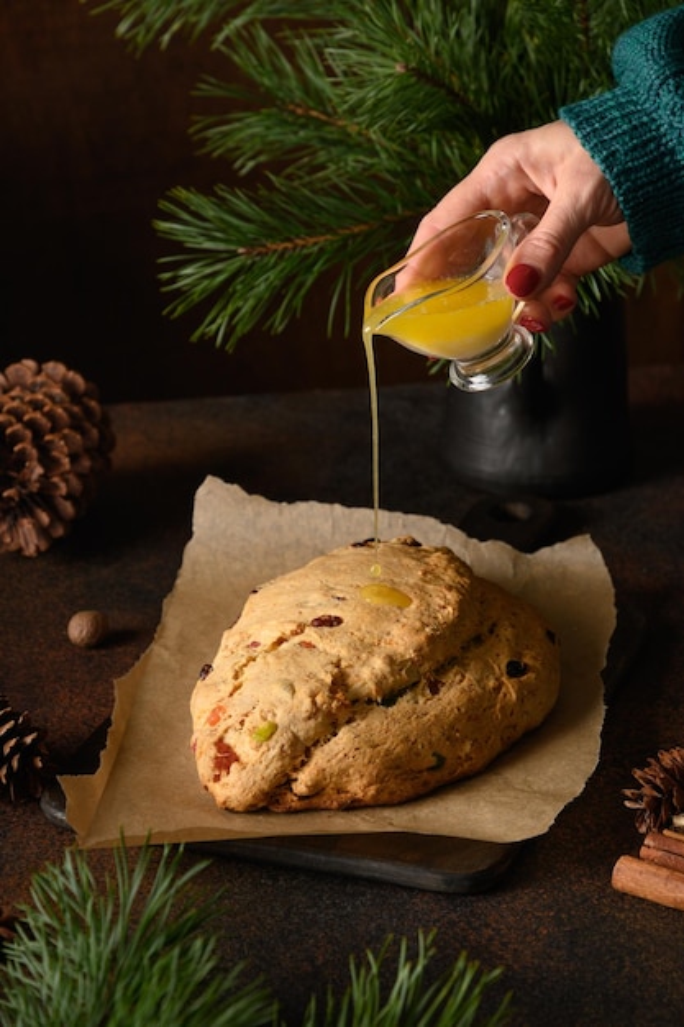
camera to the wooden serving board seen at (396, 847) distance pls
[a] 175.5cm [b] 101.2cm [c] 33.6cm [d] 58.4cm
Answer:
b
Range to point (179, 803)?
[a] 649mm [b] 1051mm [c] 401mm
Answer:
b
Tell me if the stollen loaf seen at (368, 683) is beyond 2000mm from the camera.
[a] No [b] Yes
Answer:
a
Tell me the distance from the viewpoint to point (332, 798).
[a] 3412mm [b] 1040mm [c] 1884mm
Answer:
b
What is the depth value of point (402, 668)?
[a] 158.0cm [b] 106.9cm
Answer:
b
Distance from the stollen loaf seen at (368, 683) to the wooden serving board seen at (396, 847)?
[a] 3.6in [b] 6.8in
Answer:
a
